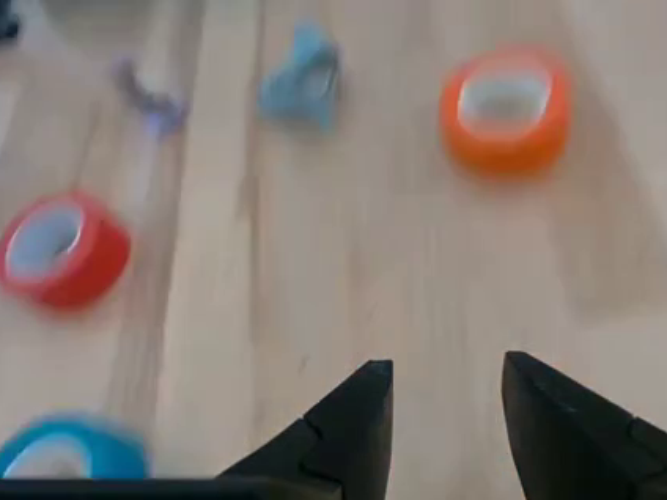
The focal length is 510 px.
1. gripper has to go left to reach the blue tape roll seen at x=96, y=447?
Yes
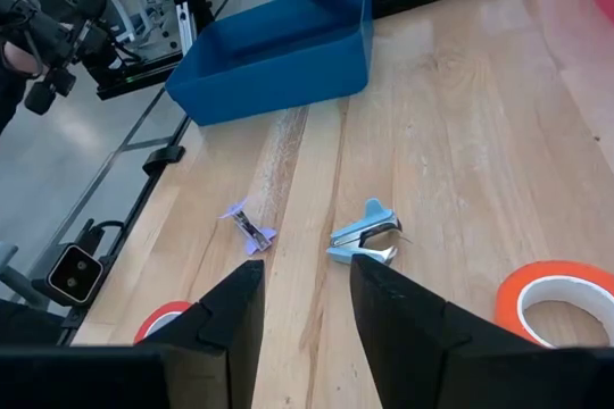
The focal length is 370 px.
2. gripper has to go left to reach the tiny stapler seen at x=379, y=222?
No
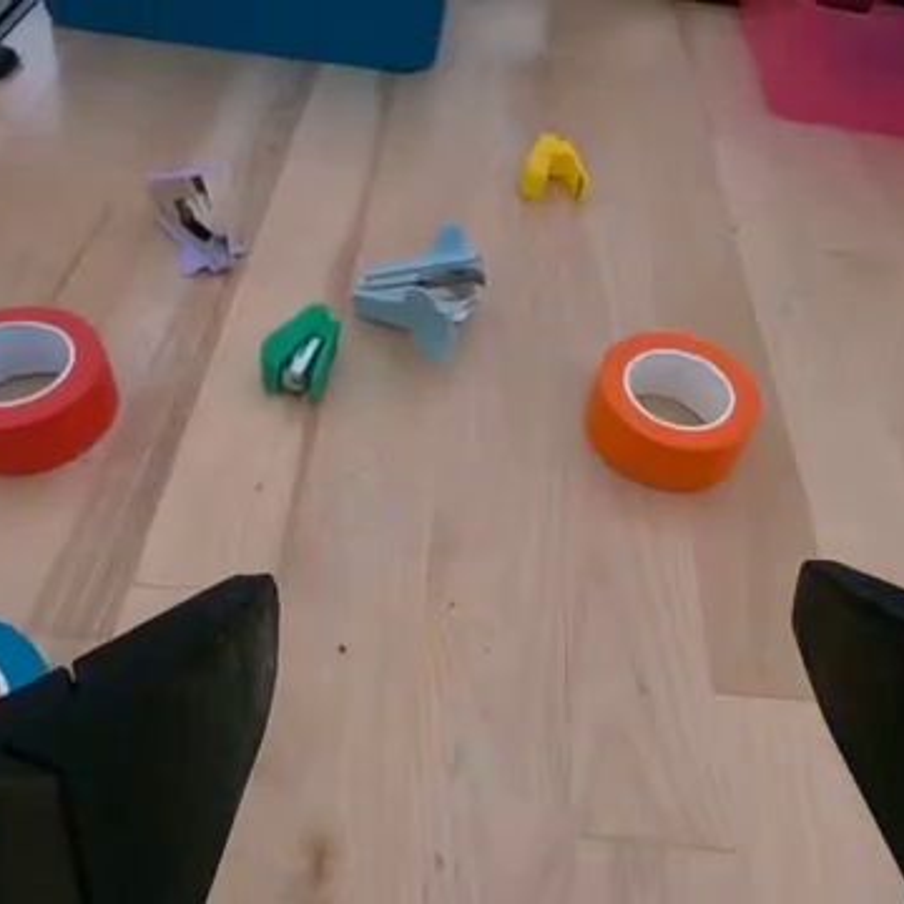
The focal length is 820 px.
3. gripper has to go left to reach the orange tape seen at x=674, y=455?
No
